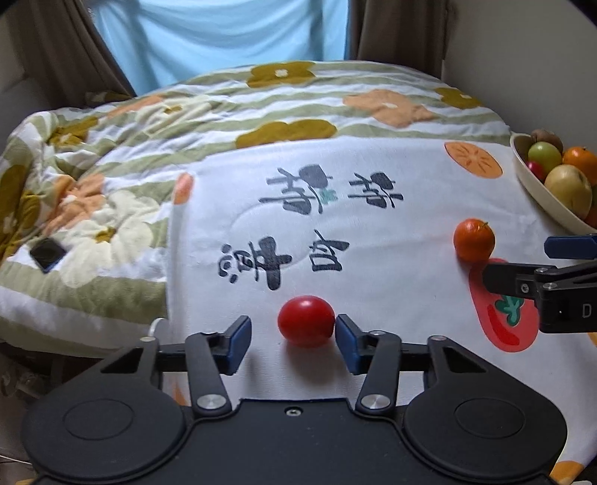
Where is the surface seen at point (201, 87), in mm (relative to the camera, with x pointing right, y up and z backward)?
(-360, 666, -891)

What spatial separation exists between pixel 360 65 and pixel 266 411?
1.25 m

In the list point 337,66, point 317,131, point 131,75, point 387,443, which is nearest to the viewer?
point 387,443

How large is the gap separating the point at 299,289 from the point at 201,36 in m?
1.48

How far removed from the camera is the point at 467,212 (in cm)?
22.9

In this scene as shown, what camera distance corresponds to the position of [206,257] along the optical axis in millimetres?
207

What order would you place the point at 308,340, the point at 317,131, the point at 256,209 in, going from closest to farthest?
the point at 308,340 → the point at 256,209 → the point at 317,131

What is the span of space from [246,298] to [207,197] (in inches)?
4.56

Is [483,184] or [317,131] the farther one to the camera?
[317,131]

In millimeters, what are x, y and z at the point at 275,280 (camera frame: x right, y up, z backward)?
(-13, -15, -195)

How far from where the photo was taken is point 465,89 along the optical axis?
1.00 m

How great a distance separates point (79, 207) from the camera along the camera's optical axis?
1.816ft

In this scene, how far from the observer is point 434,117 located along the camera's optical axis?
71.6cm

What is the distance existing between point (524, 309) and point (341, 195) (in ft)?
0.63

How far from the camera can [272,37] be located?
1.10 m

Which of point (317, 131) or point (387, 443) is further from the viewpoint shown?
point (317, 131)

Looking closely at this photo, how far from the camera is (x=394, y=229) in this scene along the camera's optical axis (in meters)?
0.22

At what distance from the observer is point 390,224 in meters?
0.22

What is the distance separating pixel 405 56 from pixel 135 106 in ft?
4.34

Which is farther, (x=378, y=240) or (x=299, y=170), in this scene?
(x=299, y=170)

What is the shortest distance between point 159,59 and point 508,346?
1655 mm

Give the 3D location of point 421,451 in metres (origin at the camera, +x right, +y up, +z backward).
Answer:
(0.026, -0.040, -0.043)

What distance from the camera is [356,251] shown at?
207mm
